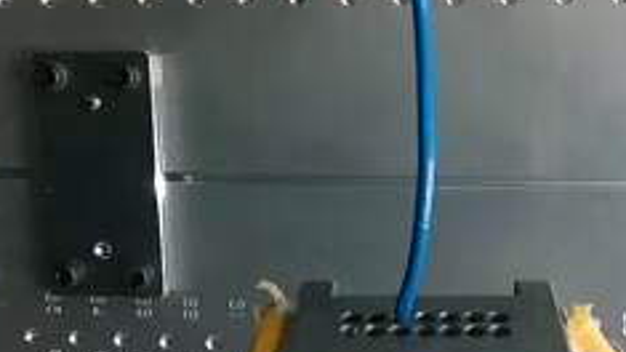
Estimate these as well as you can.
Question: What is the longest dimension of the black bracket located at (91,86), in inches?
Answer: It measures roughly 3.8 inches.

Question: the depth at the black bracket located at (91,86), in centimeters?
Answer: It's 31.8 centimeters away.

